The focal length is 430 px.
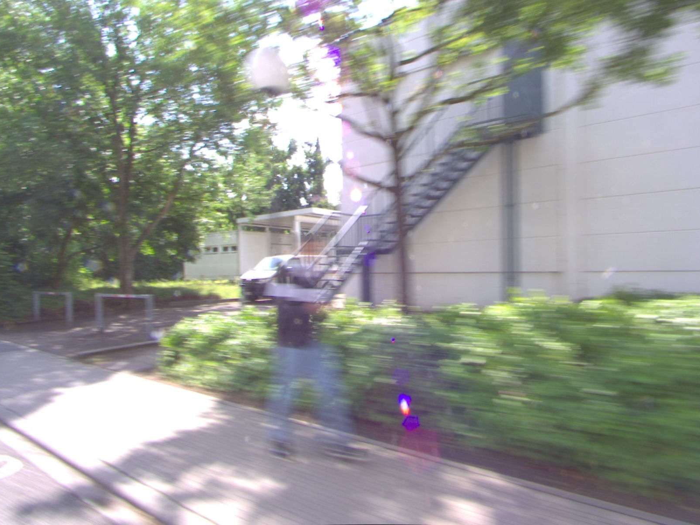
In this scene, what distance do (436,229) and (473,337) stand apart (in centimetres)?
699

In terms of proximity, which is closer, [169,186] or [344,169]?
[344,169]

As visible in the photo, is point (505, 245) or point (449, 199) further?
point (449, 199)

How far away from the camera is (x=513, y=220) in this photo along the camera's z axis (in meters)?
9.06

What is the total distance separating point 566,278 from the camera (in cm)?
914

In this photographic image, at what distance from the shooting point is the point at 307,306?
124 inches

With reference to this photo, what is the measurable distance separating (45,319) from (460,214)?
40.9 ft

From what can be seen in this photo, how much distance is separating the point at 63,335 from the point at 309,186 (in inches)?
1753

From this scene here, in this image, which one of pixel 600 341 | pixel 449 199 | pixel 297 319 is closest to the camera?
pixel 297 319

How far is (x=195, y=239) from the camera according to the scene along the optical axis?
61.5ft

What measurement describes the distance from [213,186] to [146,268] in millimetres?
24738

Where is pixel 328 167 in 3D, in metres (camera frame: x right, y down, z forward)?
(-0.32, -1.38, 6.56)

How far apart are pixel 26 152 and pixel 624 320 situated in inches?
522

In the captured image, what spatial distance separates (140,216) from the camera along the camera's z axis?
17867 mm

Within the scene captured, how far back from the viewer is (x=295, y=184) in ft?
181

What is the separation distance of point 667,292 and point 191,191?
1487 cm

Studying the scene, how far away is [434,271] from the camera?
11114 millimetres

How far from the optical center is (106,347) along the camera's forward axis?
27.7 feet

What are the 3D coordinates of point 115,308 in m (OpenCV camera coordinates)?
(-7.92, 1.51, 15.04)

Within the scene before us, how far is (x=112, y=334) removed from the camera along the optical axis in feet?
32.8

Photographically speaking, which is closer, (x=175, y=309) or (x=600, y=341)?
(x=600, y=341)

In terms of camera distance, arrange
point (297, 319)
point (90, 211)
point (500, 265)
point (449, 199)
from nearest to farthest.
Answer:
point (297, 319), point (500, 265), point (449, 199), point (90, 211)

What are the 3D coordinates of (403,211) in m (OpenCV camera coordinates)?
(0.87, -0.79, 6.86)
